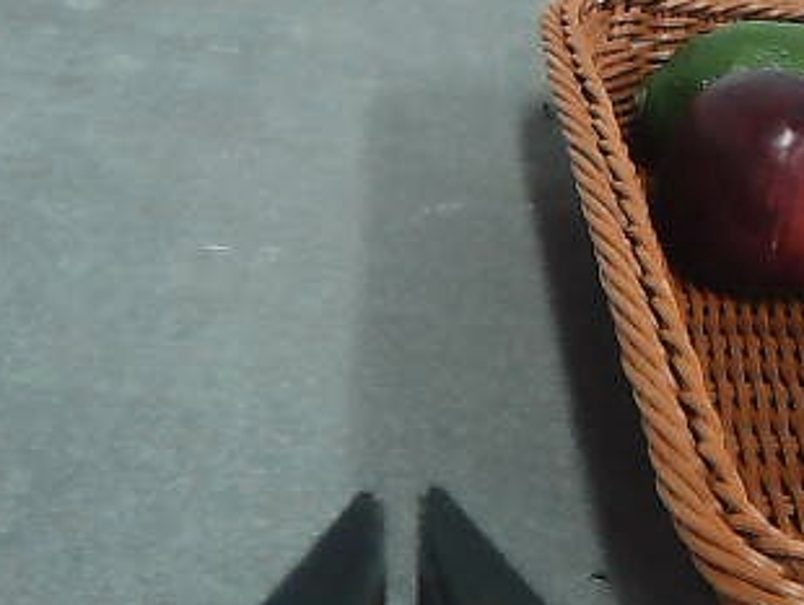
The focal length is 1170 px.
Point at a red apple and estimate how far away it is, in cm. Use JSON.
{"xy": [766, 162], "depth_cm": 33.5}
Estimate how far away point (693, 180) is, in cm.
35.2
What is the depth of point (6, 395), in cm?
30.7
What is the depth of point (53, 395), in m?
0.308
